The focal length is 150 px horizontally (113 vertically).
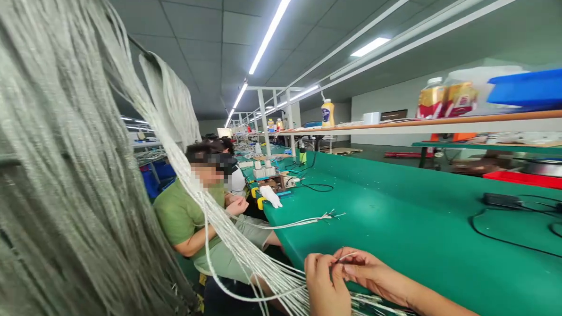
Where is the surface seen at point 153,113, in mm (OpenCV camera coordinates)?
(-338, -158, 380)

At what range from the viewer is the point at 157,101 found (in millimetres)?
773

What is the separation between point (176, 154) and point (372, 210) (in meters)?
0.731

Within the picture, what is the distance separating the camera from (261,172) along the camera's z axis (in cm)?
77.3

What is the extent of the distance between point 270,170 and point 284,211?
264 mm

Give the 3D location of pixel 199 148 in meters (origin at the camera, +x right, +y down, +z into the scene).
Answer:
(-0.350, -0.052, 0.625)

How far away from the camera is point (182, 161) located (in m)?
0.389

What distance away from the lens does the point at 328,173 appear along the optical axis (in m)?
1.129

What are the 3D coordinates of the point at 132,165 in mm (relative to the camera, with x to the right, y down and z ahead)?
(-449, 29, 431)

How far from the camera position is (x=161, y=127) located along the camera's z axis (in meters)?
0.385

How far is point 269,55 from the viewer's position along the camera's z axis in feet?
7.828

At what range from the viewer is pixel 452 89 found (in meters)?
0.501

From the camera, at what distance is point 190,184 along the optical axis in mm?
379

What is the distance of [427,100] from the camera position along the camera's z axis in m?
0.541
